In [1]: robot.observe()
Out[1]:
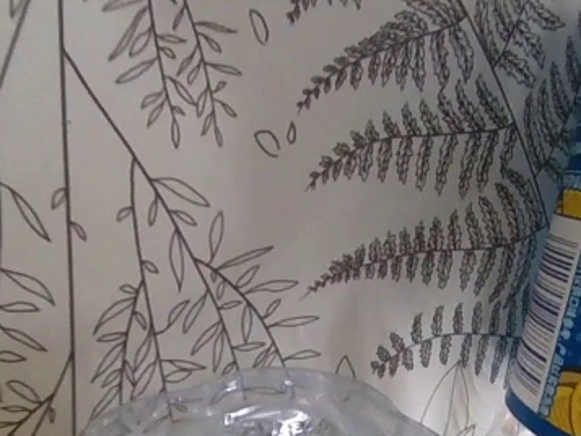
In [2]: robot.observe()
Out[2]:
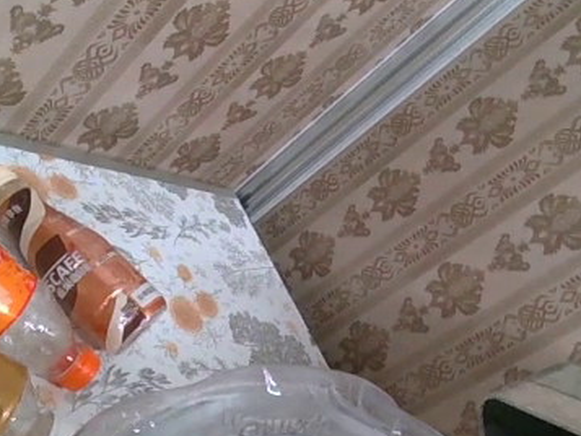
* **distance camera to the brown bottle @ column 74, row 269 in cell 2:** 43.7 cm.
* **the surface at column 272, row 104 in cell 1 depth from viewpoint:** 9.9 cm.
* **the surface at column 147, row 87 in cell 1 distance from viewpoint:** 8.9 cm.
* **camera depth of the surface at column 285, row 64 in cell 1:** 9.9 cm.
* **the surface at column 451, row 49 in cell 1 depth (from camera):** 11.4 cm.
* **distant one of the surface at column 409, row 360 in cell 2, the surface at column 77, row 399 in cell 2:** The surface at column 409, row 360 in cell 2.
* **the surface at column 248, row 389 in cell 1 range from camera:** 10.3 cm.
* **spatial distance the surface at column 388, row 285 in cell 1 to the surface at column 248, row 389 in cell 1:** 3.3 cm.
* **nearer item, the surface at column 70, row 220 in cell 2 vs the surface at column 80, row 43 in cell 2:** The surface at column 70, row 220 in cell 2.
